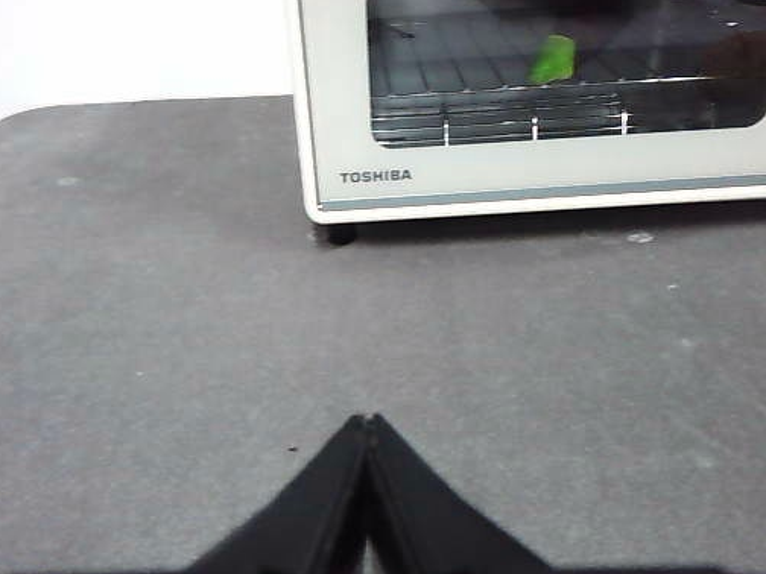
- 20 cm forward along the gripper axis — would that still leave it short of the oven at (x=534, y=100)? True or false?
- true
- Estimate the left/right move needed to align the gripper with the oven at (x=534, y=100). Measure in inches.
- About 3.6 in to the right.
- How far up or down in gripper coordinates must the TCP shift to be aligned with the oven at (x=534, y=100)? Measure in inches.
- It's 1.6 in up in the gripper's frame.
